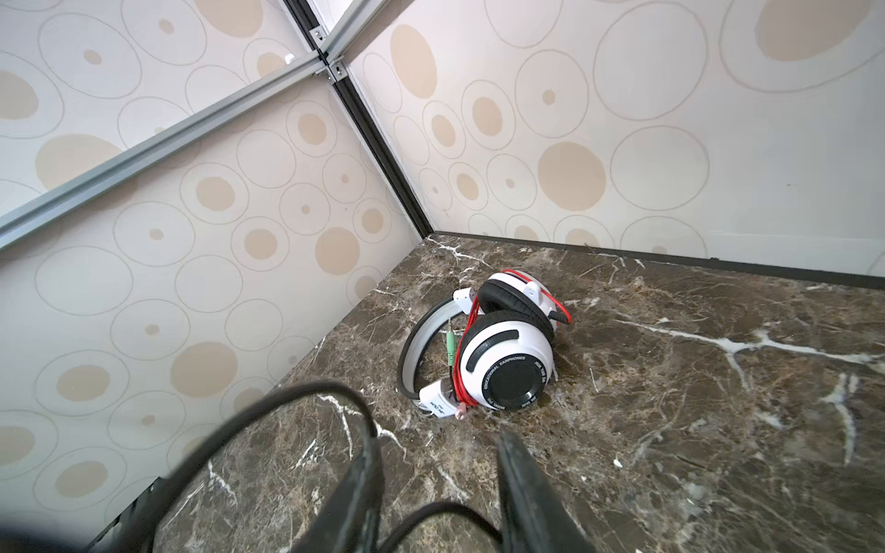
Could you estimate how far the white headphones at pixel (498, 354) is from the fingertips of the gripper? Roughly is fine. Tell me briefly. Something like 210 mm.
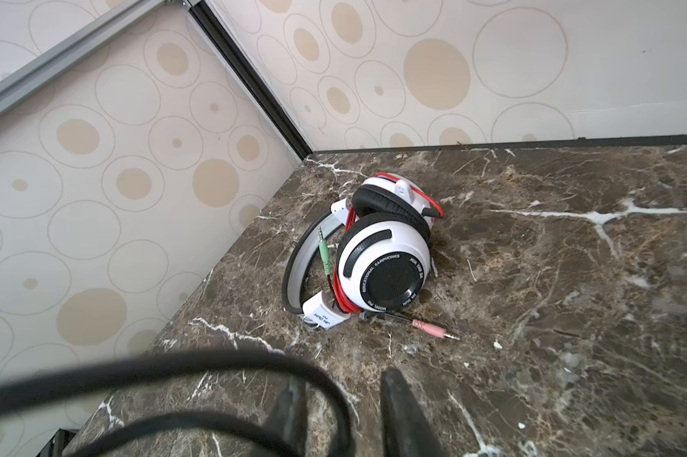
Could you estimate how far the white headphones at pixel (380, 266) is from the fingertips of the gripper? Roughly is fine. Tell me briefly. Something like 200 mm.
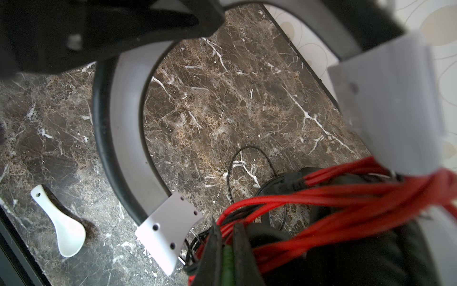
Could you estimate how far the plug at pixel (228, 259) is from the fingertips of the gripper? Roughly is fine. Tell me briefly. Something like 24 mm.
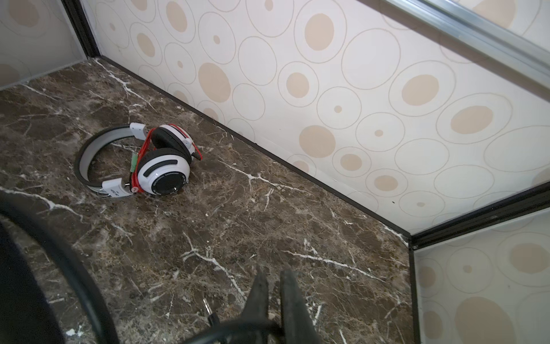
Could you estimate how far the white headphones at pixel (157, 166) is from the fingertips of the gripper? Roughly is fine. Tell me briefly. Something like 360 mm.
